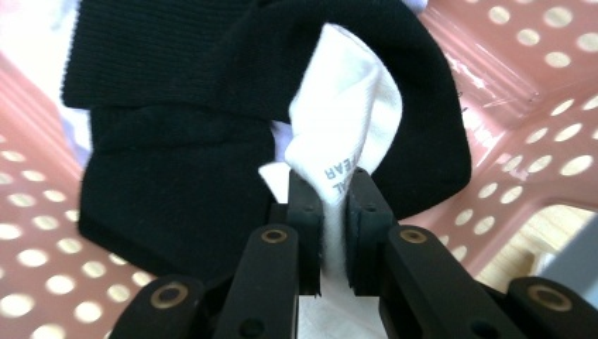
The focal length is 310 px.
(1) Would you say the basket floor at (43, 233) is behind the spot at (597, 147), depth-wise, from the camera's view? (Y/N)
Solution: Y.
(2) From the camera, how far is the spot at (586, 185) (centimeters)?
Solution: 8.9
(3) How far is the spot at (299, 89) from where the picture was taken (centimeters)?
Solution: 13.1
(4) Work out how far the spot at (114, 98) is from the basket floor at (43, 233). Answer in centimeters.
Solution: 6.7
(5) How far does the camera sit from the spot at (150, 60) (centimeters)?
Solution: 14.6
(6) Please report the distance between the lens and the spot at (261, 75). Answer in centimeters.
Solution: 13.2
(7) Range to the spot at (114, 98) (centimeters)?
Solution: 14.6
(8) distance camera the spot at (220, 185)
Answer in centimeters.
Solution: 13.6
